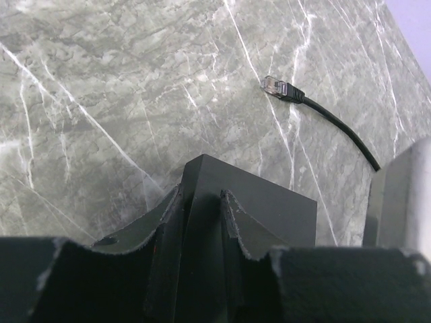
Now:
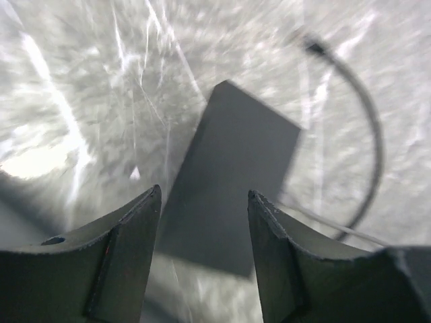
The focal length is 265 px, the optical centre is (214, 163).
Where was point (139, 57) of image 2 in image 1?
[16, 143]
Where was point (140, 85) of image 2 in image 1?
[31, 189]
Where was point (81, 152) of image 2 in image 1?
out of view
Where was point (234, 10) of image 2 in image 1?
[154, 36]
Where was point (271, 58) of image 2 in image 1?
[220, 88]
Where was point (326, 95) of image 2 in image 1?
[298, 114]
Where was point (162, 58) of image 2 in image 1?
[61, 134]
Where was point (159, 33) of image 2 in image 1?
[44, 96]
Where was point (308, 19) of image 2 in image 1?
[249, 31]
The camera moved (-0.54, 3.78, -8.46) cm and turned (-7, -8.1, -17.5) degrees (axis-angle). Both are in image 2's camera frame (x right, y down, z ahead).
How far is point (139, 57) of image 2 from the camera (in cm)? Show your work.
Match in image 1: (16, 143)
Lens distortion: small
Corrected for the turn = (16, 143) rotated by (7, 8.1, 17.5) degrees = (83, 63)
Disparity in x = 83 − 139 = -56 px
Pixels from centre = 83 − 214 = -131 px
Depth = (focal length × move right − pixels from centre × move ahead) ÷ disparity = (265 × (-0.54) − (-131) × (-8.46)) ÷ (-56) = (-143.1 − 1108.26) ÷ (-56) = -1251.36 ÷ (-56) = 22.3 cm
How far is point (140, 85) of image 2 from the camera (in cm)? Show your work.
Match in image 1: (31, 189)
Lens distortion: small
Corrected for the turn = (31, 189) rotated by (7, 8.1, 17.5) degrees = (85, 110)
Disparity in x = 85 − 140 = -55 px
Pixels from centre = 85 − 214 = -129 px
Depth = (focal length × move right − pixels from centre × move ahead) ÷ disparity = (265 × (-0.54) − (-129) × (-8.46)) ÷ (-55) = (-143.1 − 1091.34) ÷ (-55) = -1234.44 ÷ (-55) = 22.4 cm
